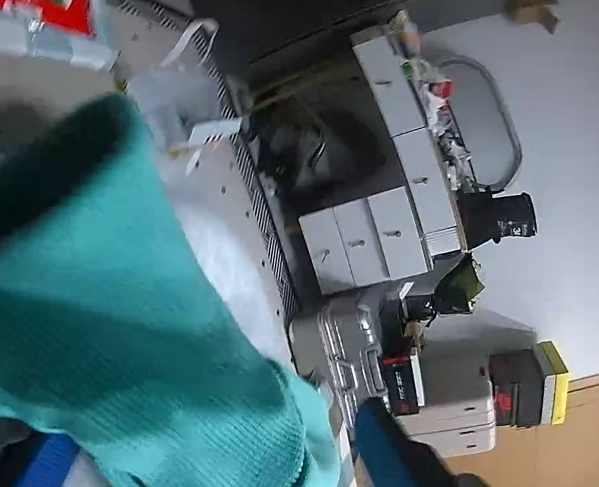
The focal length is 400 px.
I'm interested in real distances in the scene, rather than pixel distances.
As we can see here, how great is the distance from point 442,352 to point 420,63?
1377 millimetres

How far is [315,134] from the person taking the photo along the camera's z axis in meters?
1.74

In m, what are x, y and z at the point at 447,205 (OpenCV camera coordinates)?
(0.563, -0.156, 1.452)

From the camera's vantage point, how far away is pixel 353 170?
1715mm

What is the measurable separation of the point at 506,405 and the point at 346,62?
1.57 m

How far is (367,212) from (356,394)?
0.69 metres

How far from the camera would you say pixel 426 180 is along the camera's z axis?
4.793 feet

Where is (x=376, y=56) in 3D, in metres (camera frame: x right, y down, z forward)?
(0.329, -0.729, 1.445)

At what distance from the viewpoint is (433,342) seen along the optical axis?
77.26 inches

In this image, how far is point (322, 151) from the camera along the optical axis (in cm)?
173.9

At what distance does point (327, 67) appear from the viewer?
62.14 inches

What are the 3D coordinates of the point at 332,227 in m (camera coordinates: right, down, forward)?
(0.135, -0.065, 1.619)

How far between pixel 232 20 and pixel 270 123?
1.691ft

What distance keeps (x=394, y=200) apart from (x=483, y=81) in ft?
2.76

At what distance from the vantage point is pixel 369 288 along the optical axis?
1.63m

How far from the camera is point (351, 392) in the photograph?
4.615 feet

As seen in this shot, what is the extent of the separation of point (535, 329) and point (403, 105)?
1265 millimetres

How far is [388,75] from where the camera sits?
56.84 inches
